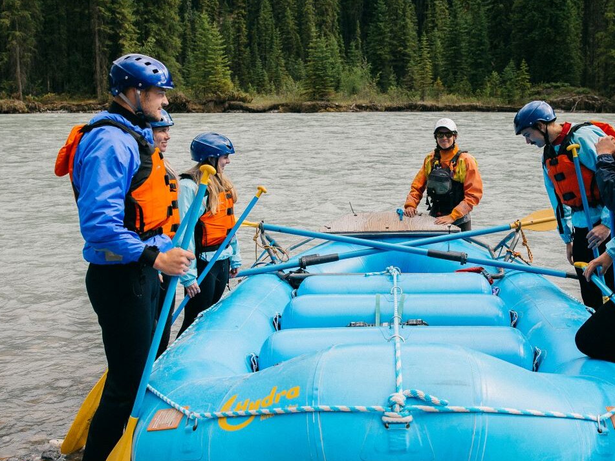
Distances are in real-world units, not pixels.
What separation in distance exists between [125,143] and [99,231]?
0.33 m

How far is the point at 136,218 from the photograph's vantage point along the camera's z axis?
2.86m

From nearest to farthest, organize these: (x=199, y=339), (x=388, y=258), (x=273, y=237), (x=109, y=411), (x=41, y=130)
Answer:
(x=109, y=411), (x=199, y=339), (x=388, y=258), (x=273, y=237), (x=41, y=130)

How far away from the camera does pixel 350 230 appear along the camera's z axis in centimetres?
600

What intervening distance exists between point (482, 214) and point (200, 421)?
8.49 meters

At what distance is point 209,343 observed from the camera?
11.6 feet

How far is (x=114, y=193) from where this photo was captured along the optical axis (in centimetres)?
269

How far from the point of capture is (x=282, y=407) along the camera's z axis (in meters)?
2.58

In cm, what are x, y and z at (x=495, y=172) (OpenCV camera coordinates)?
(379, -116, 1496)

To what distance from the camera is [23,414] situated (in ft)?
15.0

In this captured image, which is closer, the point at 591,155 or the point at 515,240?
the point at 591,155

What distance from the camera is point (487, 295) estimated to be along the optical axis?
4.16m

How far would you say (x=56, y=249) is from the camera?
29.8ft

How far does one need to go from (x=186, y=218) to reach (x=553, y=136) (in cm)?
224

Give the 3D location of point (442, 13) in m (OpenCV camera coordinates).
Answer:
(9.72, -15.64, 53.47)

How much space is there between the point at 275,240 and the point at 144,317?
6.45 metres

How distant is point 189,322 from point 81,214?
2170 mm

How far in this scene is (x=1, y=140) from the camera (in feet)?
74.7

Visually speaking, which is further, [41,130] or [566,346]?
[41,130]

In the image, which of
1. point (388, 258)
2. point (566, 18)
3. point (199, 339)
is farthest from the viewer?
point (566, 18)

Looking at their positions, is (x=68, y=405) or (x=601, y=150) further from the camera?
(x=68, y=405)

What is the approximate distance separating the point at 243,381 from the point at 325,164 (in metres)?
13.9

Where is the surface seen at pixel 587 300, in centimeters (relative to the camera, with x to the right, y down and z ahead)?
(171, 43, 447)
